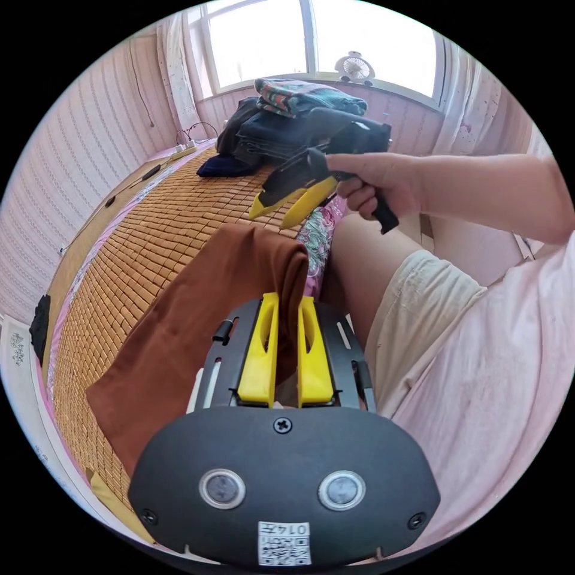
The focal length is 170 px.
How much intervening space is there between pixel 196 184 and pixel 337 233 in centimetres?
61.9

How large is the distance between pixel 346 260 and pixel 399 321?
18.3cm

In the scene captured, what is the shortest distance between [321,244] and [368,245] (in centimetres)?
12.7

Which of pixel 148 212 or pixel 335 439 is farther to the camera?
pixel 148 212

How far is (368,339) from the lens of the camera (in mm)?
246

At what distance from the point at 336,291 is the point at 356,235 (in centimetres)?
18.0

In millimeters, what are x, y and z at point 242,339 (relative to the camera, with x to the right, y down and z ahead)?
(-24, 24, 82)

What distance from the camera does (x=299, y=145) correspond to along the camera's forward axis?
0.424 m

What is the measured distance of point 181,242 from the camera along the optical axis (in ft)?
1.323

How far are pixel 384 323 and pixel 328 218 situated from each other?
1.048 feet

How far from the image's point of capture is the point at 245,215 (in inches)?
16.83

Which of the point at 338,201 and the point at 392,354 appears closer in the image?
the point at 392,354

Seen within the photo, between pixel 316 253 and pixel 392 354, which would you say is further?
pixel 316 253

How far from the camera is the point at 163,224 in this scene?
0.462m

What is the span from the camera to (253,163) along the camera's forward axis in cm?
51.2

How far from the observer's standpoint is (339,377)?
0.066 metres

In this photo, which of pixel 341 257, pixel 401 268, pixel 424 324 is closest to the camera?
pixel 424 324

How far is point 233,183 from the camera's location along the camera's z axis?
51.3 centimetres

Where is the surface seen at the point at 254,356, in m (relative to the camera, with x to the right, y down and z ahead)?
(-0.016, 0.030, 0.075)

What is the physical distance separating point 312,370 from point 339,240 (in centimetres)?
36.3

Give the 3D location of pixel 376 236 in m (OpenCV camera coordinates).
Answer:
(0.169, -0.110, 0.290)

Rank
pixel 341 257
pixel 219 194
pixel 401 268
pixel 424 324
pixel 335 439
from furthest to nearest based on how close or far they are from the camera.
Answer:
pixel 219 194, pixel 341 257, pixel 401 268, pixel 424 324, pixel 335 439

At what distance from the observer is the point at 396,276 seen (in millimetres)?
223
